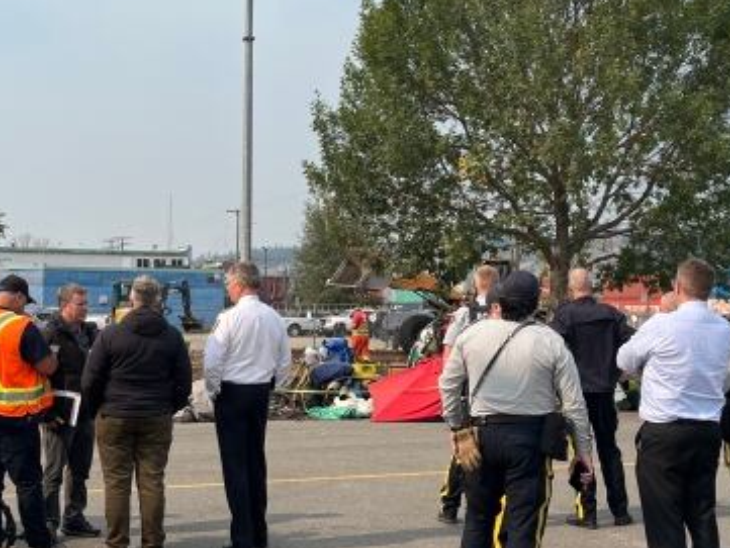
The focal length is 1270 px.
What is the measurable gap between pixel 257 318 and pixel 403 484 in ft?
11.4

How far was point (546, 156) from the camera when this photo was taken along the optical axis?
73.5 ft

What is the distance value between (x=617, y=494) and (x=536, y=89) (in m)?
13.9

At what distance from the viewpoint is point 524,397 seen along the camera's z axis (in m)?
6.29

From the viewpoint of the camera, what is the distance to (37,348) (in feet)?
25.6

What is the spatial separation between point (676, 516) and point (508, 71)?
1715 cm

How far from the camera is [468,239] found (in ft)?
79.8

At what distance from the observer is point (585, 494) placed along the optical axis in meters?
9.07

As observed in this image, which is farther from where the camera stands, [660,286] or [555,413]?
[660,286]

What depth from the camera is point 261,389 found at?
8406mm

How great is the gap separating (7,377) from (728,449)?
4232 mm

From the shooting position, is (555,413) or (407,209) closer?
(555,413)

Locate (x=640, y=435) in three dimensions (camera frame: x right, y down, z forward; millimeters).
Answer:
(1388, 813, 6429)

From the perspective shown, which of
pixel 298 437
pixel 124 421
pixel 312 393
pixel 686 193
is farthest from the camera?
pixel 686 193

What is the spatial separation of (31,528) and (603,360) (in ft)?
13.4

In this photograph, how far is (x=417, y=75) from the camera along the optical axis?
2387 centimetres

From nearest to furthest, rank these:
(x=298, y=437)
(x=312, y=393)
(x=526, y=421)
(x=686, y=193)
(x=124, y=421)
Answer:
(x=526, y=421) < (x=124, y=421) < (x=298, y=437) < (x=312, y=393) < (x=686, y=193)

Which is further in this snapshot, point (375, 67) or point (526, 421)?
point (375, 67)

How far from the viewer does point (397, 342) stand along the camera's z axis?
32.4 meters

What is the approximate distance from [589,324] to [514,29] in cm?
1415

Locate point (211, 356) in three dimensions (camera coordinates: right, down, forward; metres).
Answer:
(-1.00, 0.54, 8.35)

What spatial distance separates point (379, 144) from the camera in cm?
2408

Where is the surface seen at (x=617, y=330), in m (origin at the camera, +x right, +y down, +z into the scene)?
(1.83, 0.41, 9.19)
